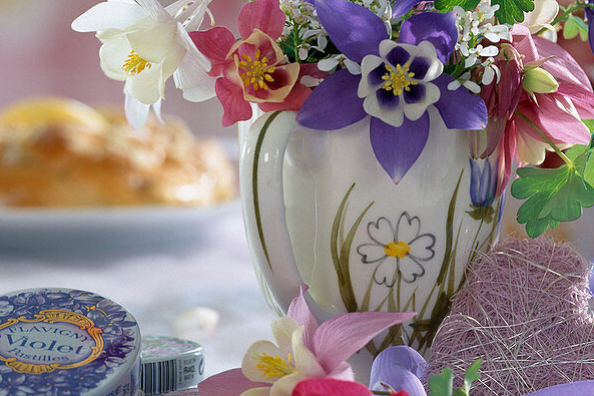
Tell me how wide the white ceramic vase at (364, 222) is. A rough figure will do.
Looks like 0.09 m.
What's the distance to the bouquet of columbine flowers at (381, 26) from the camera position? A rough figure will do.
0.61 m from the camera.
